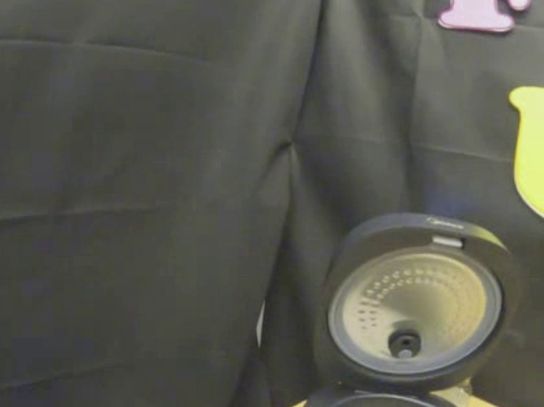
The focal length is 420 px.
**Checking: how far is the spot at (259, 189) from the spot at (313, 58) in cm? No need to be exact. Spell it out.**
Forty-eight centimetres

**For the log: distance between the spot at (125, 58) and the spot at (340, 277) in cm? No need to be exact. Spell it out.**
Seventy-two centimetres

**Can you tell if the spot at (488, 331) is closer to the camera than the spot at (259, 189)? (yes/no)**
Yes

**How far is it from the spot at (488, 331) over to the spot at (365, 105) in cm? No need to be exact. Spell it out.**
Seventy-four centimetres

**Can you tell me whether the spot at (313, 58) or the spot at (125, 58) is closer to the camera?**
The spot at (125, 58)

**What depth does the camera see the spot at (365, 105) at in cm? No need to be exact. Spell it out.**
One hundred two centimetres

**For the spot at (340, 277) and the spot at (131, 136), which is farther from the camera?**
The spot at (131, 136)

